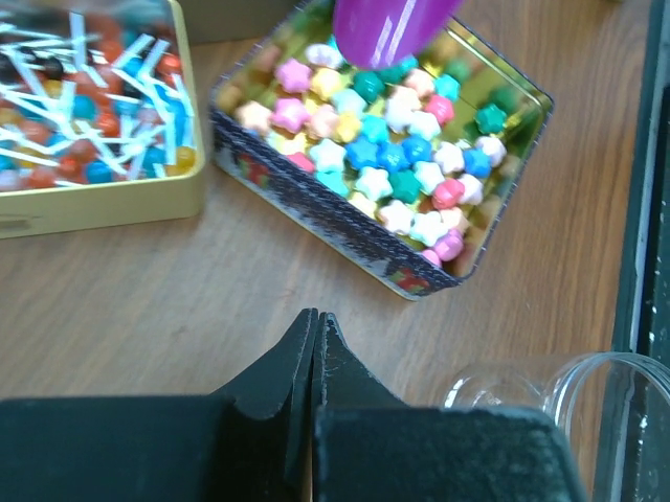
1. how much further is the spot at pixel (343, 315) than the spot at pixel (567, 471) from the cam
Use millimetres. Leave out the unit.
220
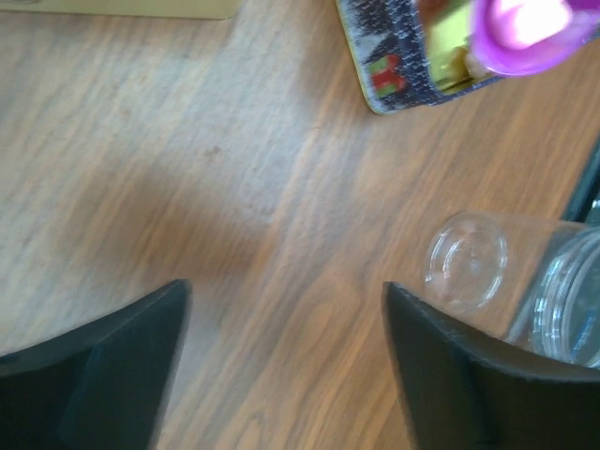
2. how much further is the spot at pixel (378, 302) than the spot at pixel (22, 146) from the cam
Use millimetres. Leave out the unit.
91
